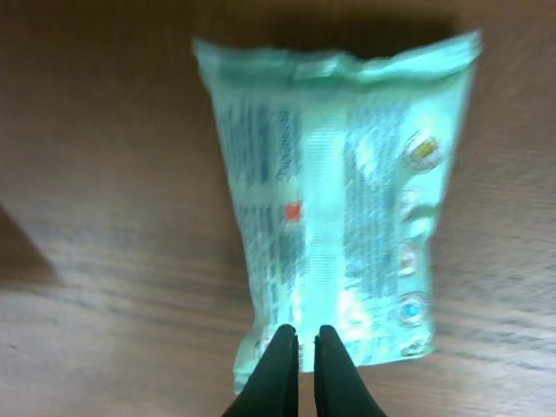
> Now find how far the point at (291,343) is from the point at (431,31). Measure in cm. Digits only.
10.3
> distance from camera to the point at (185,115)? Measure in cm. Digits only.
14.5
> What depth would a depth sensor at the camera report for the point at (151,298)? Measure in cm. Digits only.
18.1
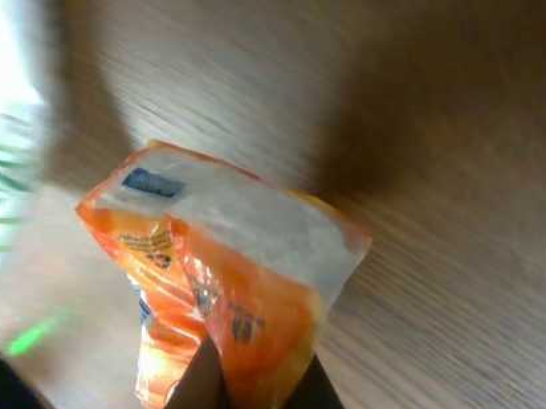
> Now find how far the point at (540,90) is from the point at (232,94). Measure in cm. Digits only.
6.8
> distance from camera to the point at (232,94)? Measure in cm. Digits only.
11.1
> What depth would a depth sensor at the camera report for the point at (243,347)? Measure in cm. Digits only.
7.2
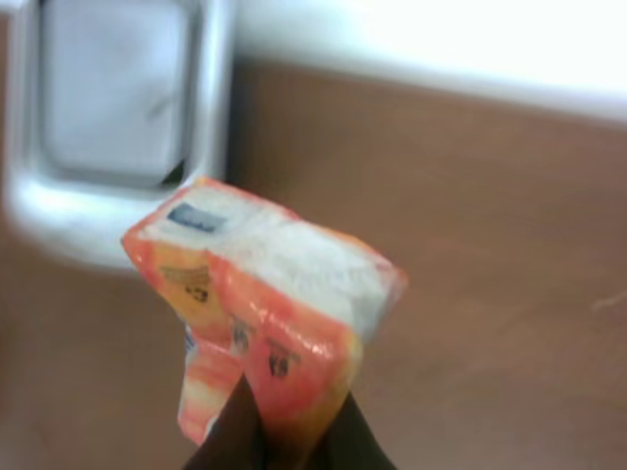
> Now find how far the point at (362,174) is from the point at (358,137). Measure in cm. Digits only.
2.3
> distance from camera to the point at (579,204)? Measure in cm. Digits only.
24.4
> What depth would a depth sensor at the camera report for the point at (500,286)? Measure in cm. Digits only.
23.0
